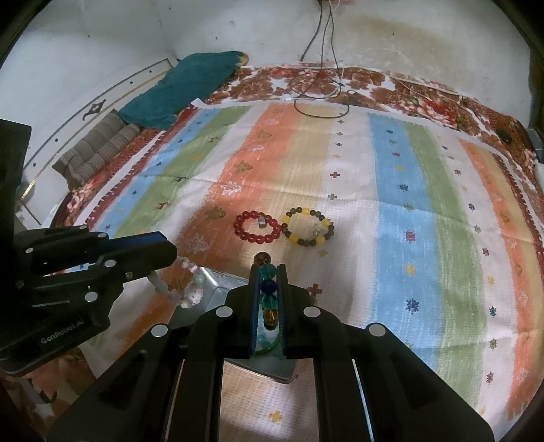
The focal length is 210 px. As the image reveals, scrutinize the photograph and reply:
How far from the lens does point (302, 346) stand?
6.6 cm

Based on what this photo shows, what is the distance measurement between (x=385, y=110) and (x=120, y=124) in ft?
3.402

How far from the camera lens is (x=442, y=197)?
31.7 centimetres

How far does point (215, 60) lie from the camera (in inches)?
30.09

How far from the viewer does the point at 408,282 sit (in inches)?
9.40

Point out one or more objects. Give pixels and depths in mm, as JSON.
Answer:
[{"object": "metal tin", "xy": [221, 289], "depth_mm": 255}]

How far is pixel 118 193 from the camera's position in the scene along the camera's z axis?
45.4 cm

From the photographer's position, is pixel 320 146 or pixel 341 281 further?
pixel 320 146

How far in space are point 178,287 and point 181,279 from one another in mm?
13

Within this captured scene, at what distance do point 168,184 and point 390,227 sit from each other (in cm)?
46.2

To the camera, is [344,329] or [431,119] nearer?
[344,329]

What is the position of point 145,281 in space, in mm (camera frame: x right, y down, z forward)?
(-204, 96, 286)

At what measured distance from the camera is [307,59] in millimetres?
750

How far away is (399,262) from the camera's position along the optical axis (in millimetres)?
259

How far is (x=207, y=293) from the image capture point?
24.9 centimetres

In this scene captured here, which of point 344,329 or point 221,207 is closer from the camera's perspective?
point 344,329

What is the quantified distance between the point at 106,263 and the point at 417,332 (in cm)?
31.9

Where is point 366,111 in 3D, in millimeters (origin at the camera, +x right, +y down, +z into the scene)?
(302, -355, 547)
